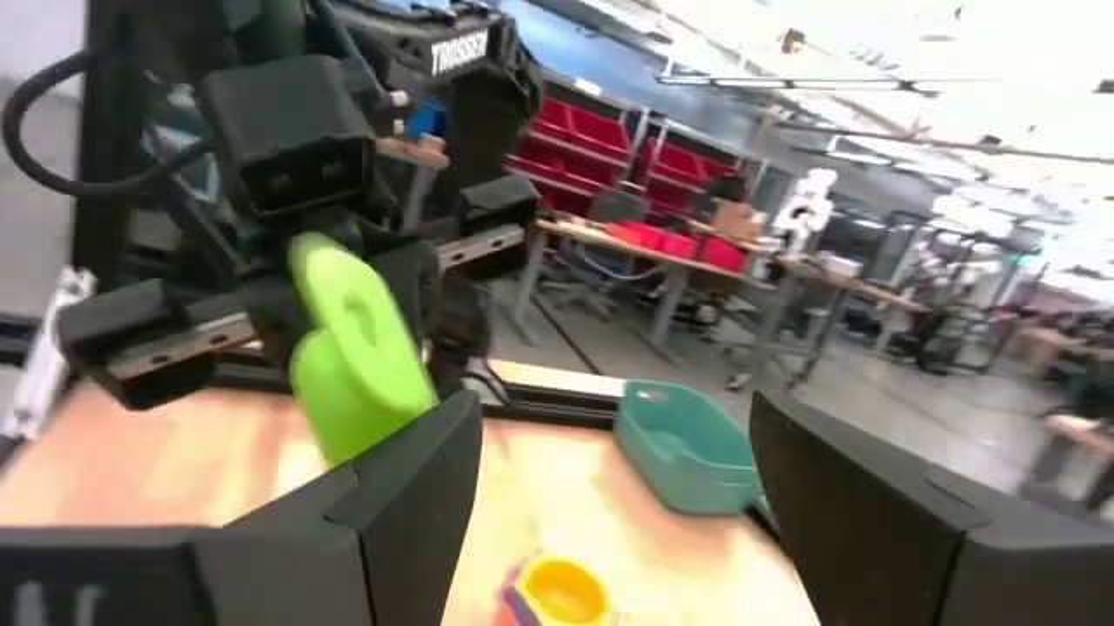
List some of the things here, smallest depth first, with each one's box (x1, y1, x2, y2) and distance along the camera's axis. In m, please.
- wooden desk: [0, 363, 818, 626], 0.488 m
- teal plastic bin: [614, 381, 762, 515], 0.774 m
- wooden desk: [780, 259, 929, 313], 3.394 m
- red storage bin: [623, 223, 667, 250], 3.418 m
- red storage bin: [658, 233, 698, 259], 3.466 m
- red storage bin: [701, 238, 745, 271], 3.609 m
- cardboard box: [712, 200, 761, 240], 3.880 m
- office chair: [541, 181, 649, 320], 3.945 m
- red storage bin: [569, 106, 630, 163], 4.199 m
- red storage bin: [646, 139, 705, 188], 4.502 m

